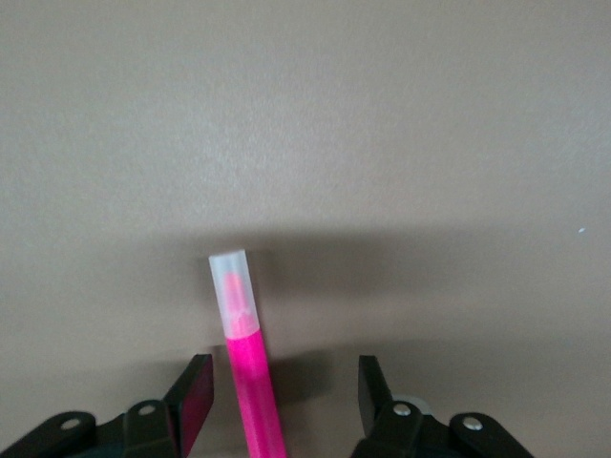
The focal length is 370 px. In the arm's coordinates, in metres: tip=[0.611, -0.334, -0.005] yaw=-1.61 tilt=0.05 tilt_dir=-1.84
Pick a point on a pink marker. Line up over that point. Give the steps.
Pink marker: at (246, 383)
Where the gripper would land: (285, 371)
Gap right in the image ~ -0.016 m
Gap up in the image ~ 0.001 m
Image right, in the arm's axes = (cos(yaw), sin(yaw)) = (cos(-1.61), sin(-1.61)) = (-0.039, -0.999)
Image up, in the arm's axes = (-sin(yaw), cos(yaw)) = (0.999, -0.039)
Move = gap right * image right + gap up * image up = -0.016 * (-0.039, -0.999) + 0.001 * (0.999, -0.039) = (0.002, 0.016) m
Goal = tip + move = (0.611, -0.334) + (0.002, 0.016) = (0.613, -0.318) m
Distance to move = sqrt(0.002**2 + 0.016**2) = 0.016 m
Lined up before moving (within 0.02 m)? 0.016 < 0.02, so yes
